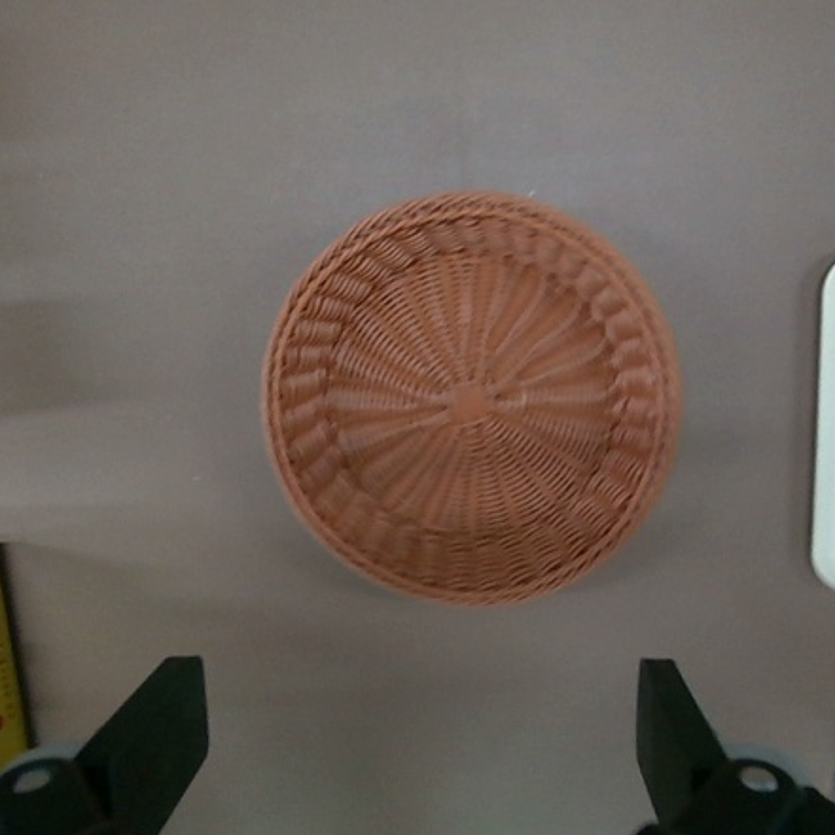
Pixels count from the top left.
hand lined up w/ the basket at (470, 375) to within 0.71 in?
no

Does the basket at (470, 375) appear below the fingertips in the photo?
no

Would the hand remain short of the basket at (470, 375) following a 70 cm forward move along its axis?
no

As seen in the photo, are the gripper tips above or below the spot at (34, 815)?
above

